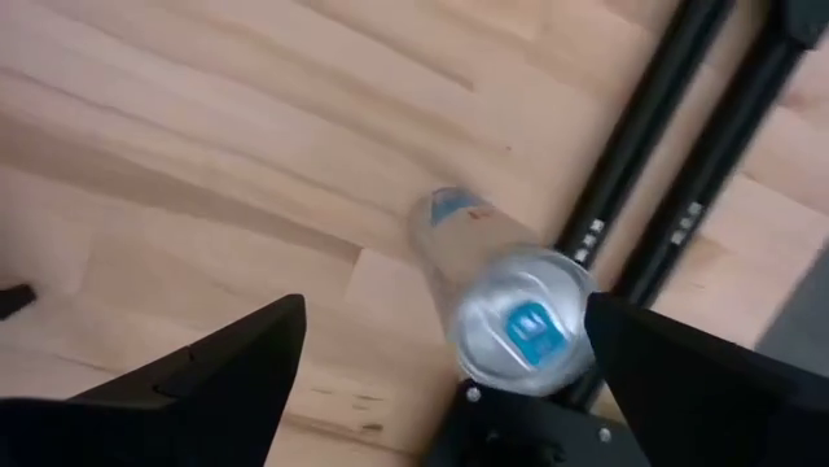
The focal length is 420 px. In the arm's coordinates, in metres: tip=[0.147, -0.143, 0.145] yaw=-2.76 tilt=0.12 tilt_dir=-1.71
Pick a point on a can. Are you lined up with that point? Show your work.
Can: at (511, 287)
Spot straight below the gripper: (413, 202)
Gap right in the picture ≈ 0.023 m
Gap up in the picture ≈ -0.005 m
Picture right, in the arm's axes = (cos(yaw), sin(yaw)) = (cos(-2.76), sin(-2.76)) = (-0.928, -0.372)
Picture up, in the arm's axes = (-sin(yaw), cos(yaw)) = (0.372, -0.928)
Move = gap right × picture right + gap up × picture up = 0.023 × (-0.928, -0.372) + (-0.005) × (0.372, -0.928) = (-0.023, -0.004) m
Target = tip + move = (0.147, -0.143) + (-0.023, -0.004) = (0.124, -0.147) m
Length of the move = √((-0.023)² + (-0.004)²) = 0.023 m
Lined up (within 0.02 m)? 0.023 ≥ 0.02, so no
